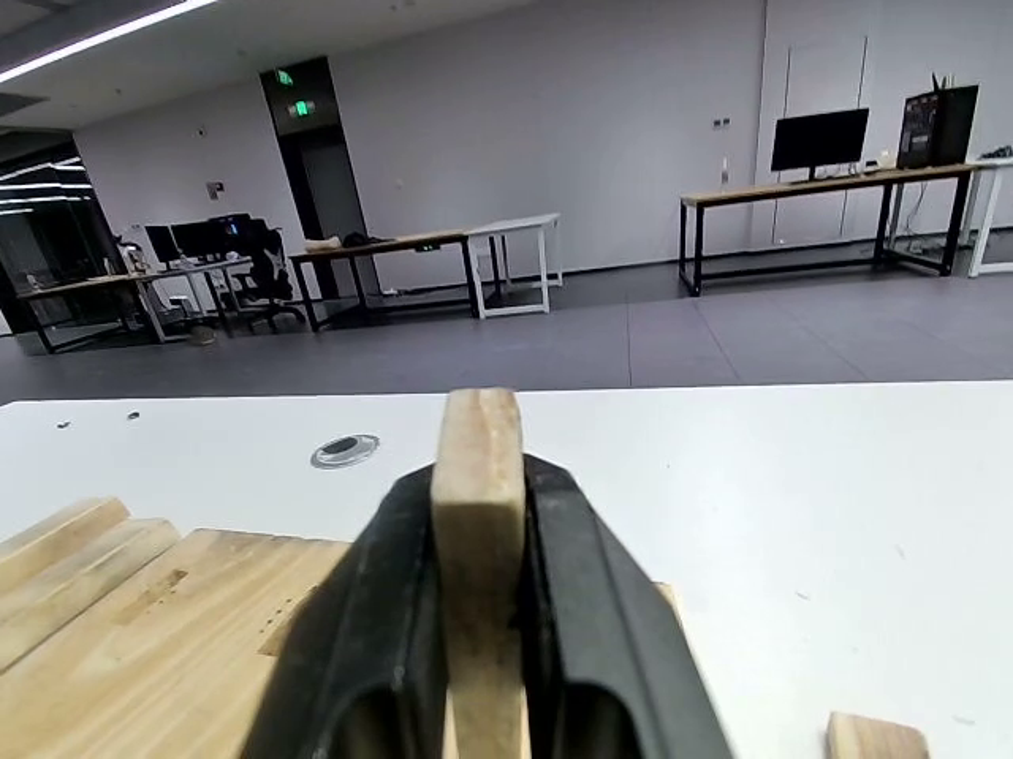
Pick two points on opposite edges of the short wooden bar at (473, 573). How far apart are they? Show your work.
True size ~ 1.1 cm
Endpoints: (440, 574), (520, 573)
Size in pixels = sqrt((520 - 440)**2 + (574 - 573)**2) = 80 px
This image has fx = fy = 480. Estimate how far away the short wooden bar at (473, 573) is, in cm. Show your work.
Distance from the camera = focal length * true size / size in pixels = 480 * 1.1 / 80 = 6.6 cm
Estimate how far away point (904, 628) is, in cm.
16.5
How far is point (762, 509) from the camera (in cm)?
22.3
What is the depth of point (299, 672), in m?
0.053
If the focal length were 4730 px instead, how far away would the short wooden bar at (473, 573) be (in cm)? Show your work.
Distance from the camera = focal length * true size / size in pixels = 4730 * 1.1 / 80 = 65.0 cm
